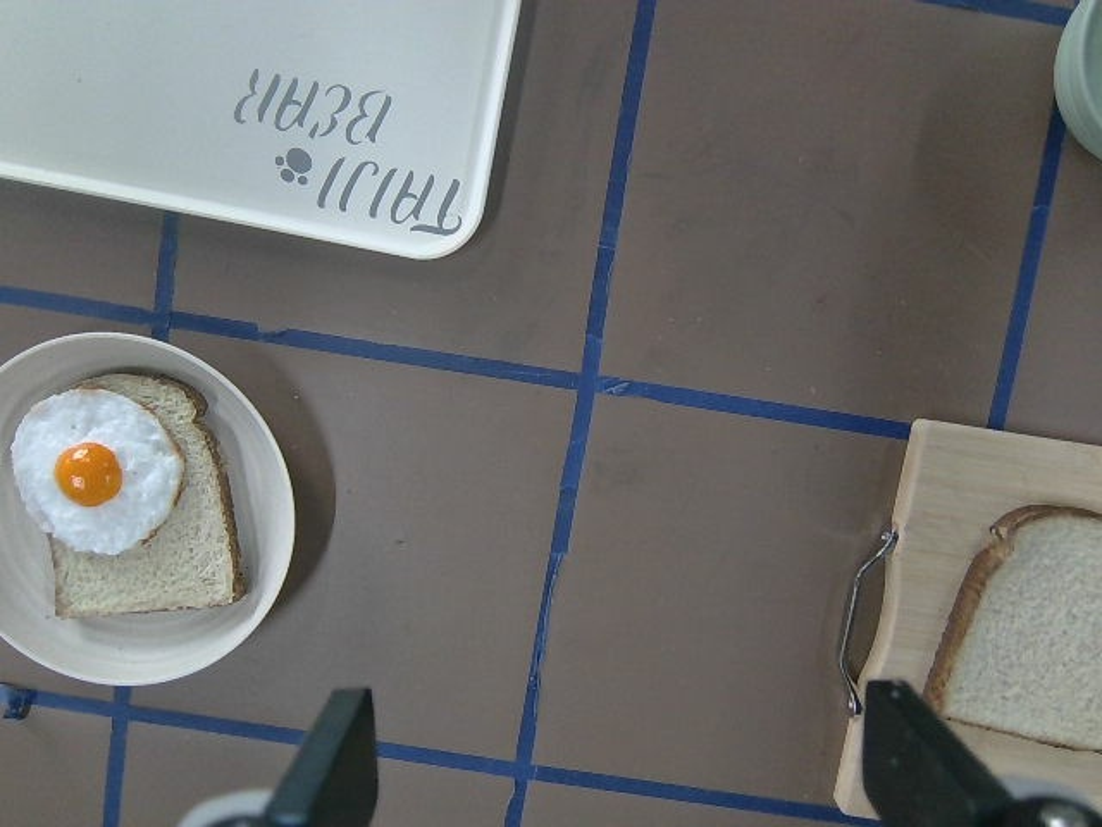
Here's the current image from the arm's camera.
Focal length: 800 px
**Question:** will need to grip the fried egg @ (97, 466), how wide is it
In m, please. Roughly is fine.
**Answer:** 0.09 meters wide.

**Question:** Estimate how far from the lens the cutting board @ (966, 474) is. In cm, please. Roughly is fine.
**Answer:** Maybe 45 centimeters.

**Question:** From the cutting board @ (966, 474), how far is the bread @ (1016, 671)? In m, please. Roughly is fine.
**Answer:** About 0.12 meters apart.

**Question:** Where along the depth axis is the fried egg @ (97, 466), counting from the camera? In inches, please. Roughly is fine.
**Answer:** The depth is 17 inches.

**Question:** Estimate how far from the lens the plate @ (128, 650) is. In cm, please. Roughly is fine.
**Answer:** The camera is 46 centimeters from the plate @ (128, 650).

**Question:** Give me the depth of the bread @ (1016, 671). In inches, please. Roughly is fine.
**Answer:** Around 18 inches.

